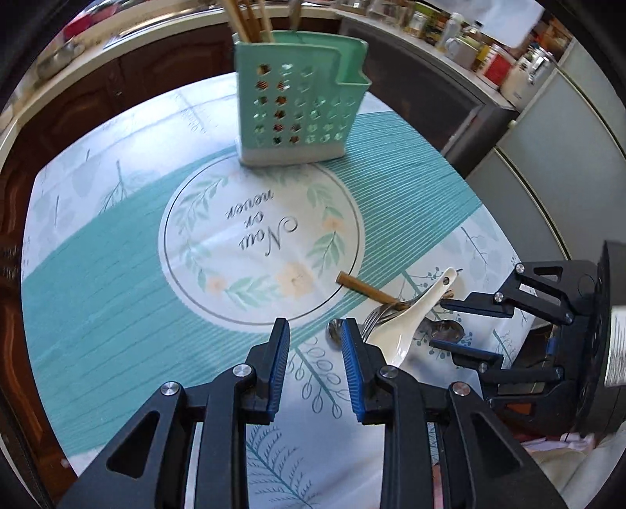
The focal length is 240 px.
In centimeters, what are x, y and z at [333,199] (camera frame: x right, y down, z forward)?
(2.5, -7.3, 26.4)

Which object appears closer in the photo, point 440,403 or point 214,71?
point 440,403

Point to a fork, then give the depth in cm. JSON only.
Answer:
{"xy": [377, 313], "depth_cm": 21.6}

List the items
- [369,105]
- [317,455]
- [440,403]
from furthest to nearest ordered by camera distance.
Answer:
[369,105] → [317,455] → [440,403]

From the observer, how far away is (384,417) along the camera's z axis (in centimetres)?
6.9

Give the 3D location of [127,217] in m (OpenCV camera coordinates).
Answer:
(-0.210, -0.054, 0.212)

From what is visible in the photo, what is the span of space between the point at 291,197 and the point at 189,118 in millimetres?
227

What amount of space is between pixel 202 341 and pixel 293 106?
0.726 feet

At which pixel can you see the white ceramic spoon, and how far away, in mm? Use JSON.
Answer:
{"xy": [407, 319], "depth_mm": 197}

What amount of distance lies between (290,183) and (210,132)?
14.8 centimetres

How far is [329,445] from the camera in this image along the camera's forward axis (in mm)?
168

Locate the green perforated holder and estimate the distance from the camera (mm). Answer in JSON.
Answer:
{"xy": [301, 98], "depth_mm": 174}

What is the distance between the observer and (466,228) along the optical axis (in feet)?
0.956

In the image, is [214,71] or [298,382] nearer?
[298,382]

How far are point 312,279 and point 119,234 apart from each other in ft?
0.720

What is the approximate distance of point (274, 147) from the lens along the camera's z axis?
0.732ft

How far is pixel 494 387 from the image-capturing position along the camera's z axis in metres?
0.132

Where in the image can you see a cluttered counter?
[469, 42]

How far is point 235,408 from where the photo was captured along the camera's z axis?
6.3 cm

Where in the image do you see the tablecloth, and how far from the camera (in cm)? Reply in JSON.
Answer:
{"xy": [117, 282], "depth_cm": 18.6}

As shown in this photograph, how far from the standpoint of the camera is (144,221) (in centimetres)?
21.5

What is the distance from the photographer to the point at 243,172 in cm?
25.8
